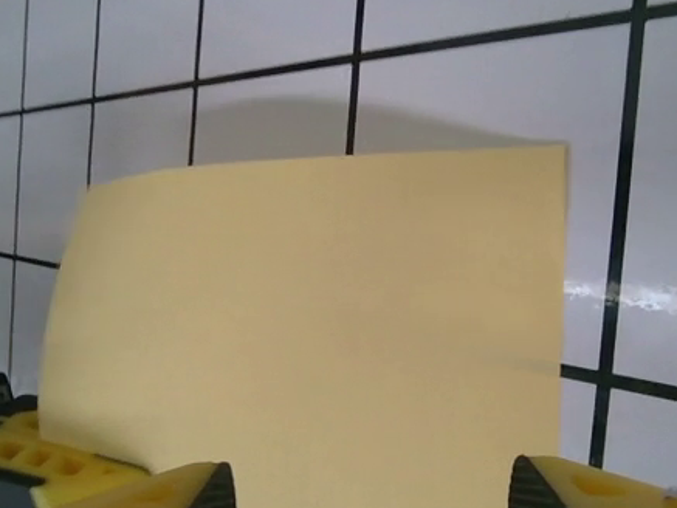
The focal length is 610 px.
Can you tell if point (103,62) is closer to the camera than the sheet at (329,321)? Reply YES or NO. NO
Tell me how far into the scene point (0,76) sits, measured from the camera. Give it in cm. About 45.1 cm from the camera.
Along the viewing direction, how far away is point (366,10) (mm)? About 226 mm.
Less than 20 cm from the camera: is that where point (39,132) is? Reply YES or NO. NO
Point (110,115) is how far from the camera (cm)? 34.6 cm, roughly.
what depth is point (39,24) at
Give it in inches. Roughly 16.1 in.
